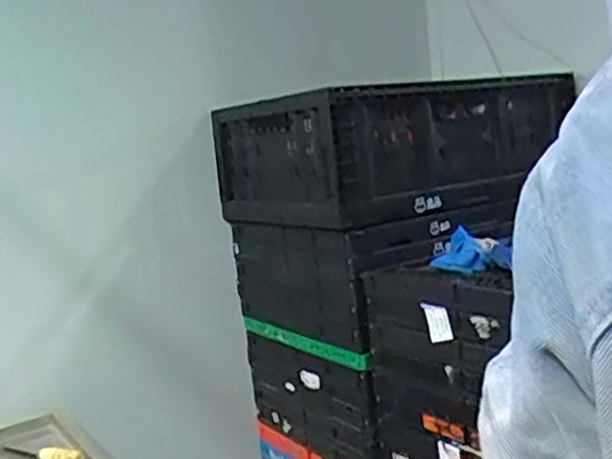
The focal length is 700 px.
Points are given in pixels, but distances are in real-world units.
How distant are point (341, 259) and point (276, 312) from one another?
8.20 inches

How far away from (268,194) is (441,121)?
316 mm

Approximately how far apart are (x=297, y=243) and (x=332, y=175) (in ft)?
0.746

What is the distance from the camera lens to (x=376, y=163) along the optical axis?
1091 millimetres

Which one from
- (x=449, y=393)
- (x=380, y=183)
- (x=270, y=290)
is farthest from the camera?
(x=270, y=290)

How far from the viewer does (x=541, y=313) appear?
27.7 centimetres

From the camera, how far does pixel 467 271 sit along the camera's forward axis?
3.228 feet

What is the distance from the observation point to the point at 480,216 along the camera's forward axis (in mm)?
1230

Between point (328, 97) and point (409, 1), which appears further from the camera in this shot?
point (409, 1)

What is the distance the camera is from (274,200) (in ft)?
4.011

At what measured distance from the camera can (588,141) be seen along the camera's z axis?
0.858 ft

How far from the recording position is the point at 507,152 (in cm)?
125.3

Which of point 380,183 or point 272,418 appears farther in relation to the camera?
point 272,418

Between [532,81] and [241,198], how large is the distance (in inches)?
22.22

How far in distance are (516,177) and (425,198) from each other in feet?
0.687

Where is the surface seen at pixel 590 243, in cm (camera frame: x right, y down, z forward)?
(10.0, 0.5, 25.2)

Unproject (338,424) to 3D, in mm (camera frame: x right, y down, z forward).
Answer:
(54, 324, 1174)

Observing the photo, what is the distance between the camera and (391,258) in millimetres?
1128

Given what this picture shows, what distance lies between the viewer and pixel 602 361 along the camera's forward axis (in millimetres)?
238

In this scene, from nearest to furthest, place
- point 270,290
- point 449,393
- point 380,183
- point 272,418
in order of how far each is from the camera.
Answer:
point 449,393 → point 380,183 → point 270,290 → point 272,418

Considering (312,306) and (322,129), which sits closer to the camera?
(322,129)

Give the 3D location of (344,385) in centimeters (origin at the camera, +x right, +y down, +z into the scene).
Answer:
(6.4, 26.3, 118.9)

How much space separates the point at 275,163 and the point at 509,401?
893 mm
